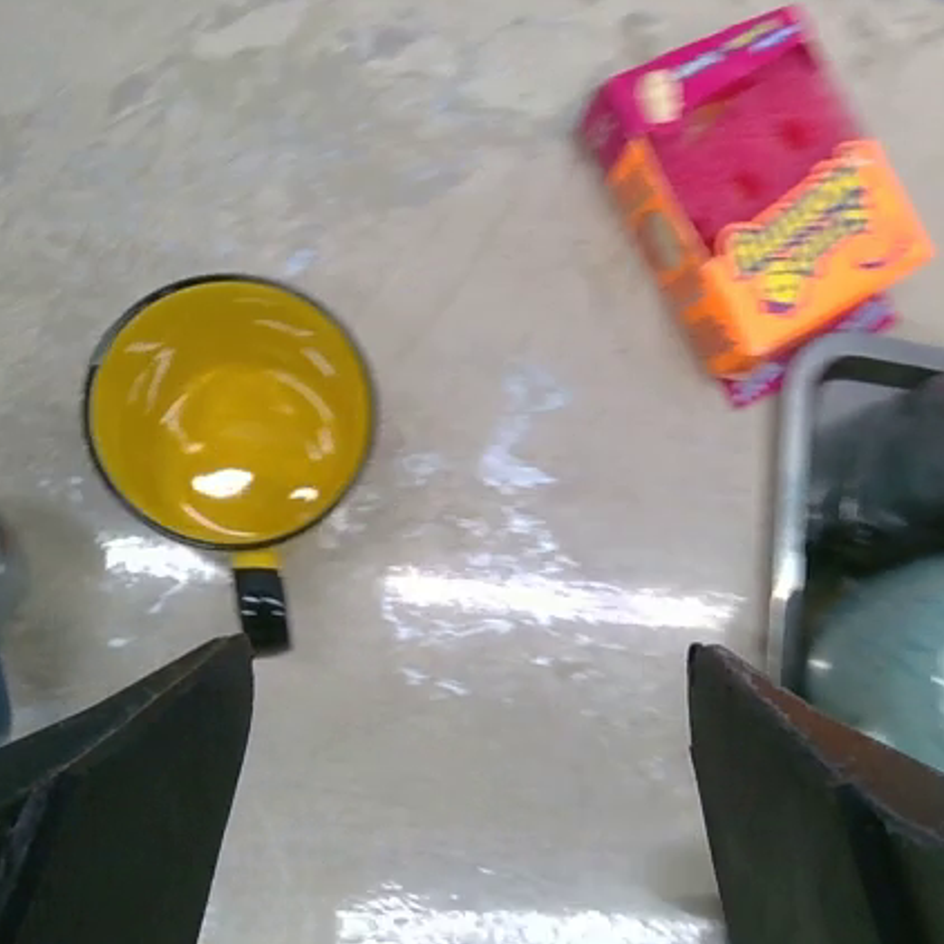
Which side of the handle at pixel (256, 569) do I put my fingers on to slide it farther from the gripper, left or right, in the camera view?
right
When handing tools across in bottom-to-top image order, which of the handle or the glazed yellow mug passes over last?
the glazed yellow mug
